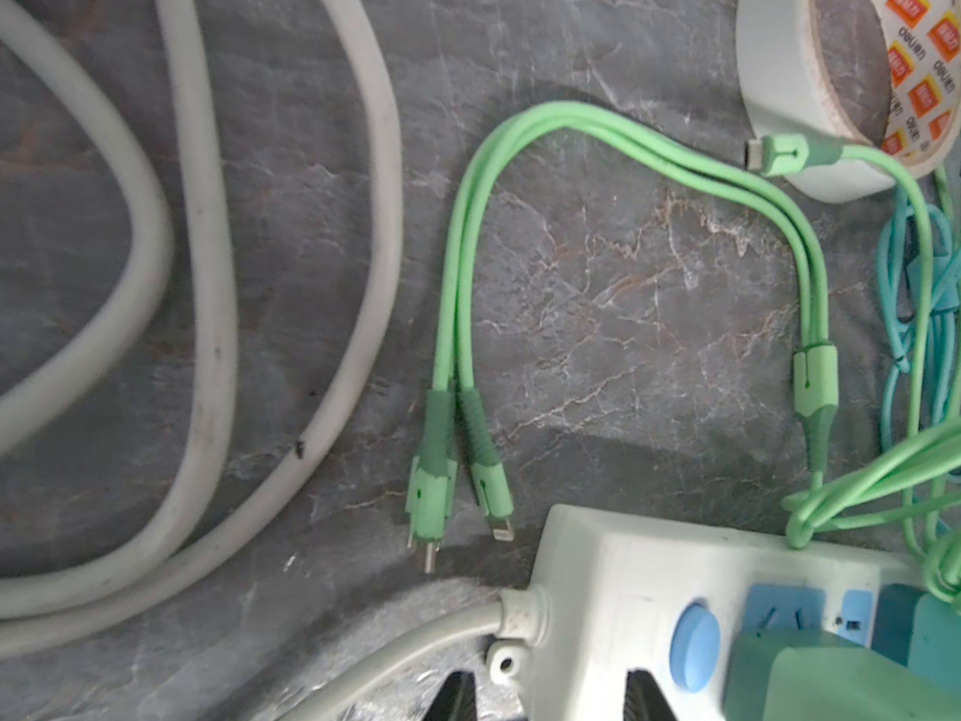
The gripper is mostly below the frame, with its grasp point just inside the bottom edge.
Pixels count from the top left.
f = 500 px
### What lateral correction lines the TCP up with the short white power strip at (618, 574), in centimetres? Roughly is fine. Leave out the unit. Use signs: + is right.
2

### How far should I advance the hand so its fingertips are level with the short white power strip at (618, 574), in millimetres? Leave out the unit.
28

